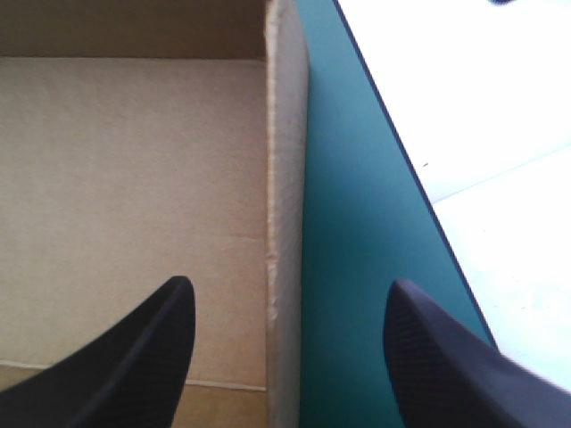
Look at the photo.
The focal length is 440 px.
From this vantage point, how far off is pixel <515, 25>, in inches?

8.8 inches or so.

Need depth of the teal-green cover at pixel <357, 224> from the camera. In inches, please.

Around 9.0 inches.

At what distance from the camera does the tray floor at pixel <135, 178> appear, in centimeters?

The depth is 24.7 centimeters.

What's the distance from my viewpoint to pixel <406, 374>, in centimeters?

10.3 centimeters or so.

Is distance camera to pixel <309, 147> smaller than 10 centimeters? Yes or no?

No

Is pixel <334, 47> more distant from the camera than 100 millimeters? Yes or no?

Yes

